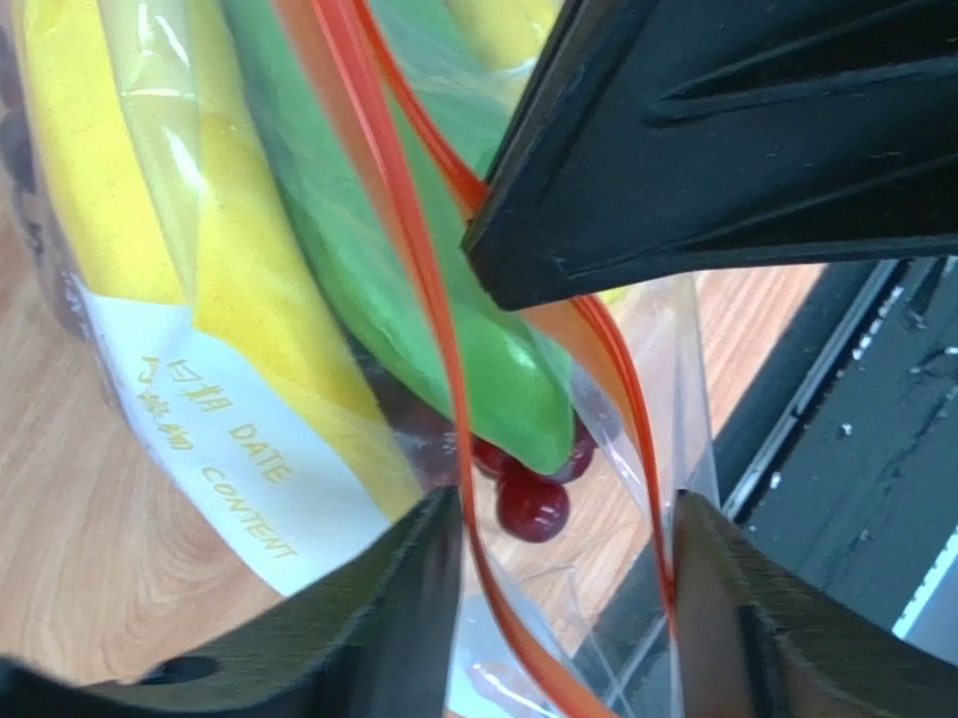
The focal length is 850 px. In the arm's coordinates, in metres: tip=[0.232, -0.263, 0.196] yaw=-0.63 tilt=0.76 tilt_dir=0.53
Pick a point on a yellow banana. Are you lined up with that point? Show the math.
Yellow banana: at (178, 238)
Where the gripper would land if it went straight down: (397, 365)
Offset right in the picture ≈ -0.061 m
Offset up in the picture ≈ 0.047 m
Picture right, in the arm's axes = (cos(yaw), sin(yaw)) = (cos(-0.63), sin(-0.63)) = (0.808, -0.589)
Picture up, in the arm's axes = (-sin(yaw), cos(yaw)) = (0.589, 0.808)
Move = offset right · picture right + offset up · picture up = -0.061 · (0.808, -0.589) + 0.047 · (0.589, 0.808) = (-0.022, 0.074) m
New position = tip + move = (0.232, -0.263) + (-0.022, 0.074) = (0.210, -0.189) m
Length of the move = √((-0.022)² + 0.074²) = 0.077 m
Lined up (within 0.02 m)? 0.077 ≥ 0.02, so no
